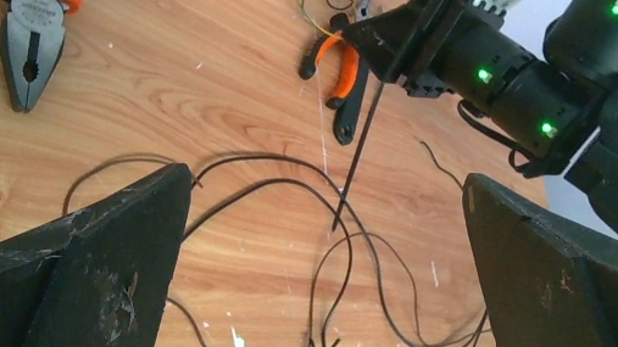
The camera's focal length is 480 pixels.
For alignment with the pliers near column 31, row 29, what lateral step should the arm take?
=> Left by 15.9 cm
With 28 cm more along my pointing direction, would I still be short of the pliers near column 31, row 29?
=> No
